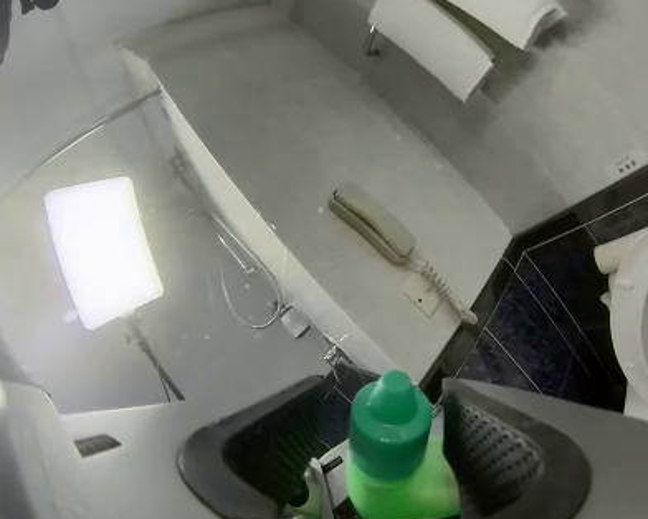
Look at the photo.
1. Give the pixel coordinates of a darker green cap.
(392, 427)
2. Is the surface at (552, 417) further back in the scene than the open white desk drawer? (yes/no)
The camera can't see the open white desk drawer from here.
